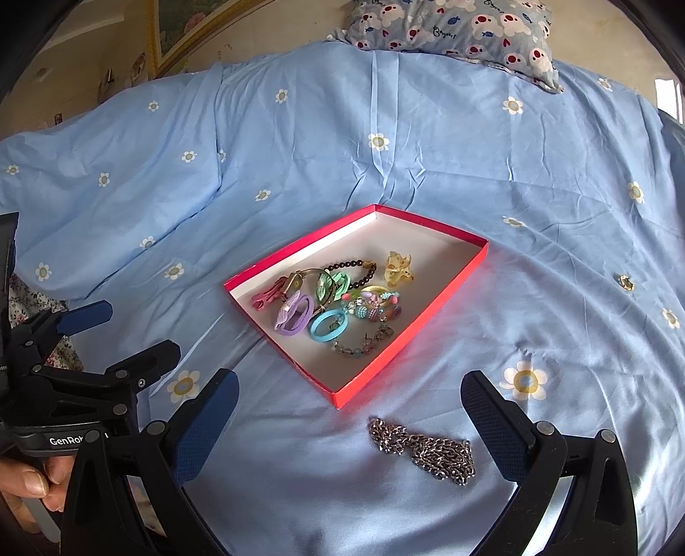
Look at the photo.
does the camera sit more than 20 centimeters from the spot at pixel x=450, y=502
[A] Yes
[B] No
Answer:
B
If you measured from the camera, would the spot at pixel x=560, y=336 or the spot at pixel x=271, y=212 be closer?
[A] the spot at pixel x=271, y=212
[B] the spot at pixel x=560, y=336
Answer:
B
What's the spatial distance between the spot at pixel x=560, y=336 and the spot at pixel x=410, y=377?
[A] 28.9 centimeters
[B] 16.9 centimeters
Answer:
B
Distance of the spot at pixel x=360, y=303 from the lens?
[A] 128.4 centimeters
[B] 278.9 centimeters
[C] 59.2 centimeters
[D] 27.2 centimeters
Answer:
D
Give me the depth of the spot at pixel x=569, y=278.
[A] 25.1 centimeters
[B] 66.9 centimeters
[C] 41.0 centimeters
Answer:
A
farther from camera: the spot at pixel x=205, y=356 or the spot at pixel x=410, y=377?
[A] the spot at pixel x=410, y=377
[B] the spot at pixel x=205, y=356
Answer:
B
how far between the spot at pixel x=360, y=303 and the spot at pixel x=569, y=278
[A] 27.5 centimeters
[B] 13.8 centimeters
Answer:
A
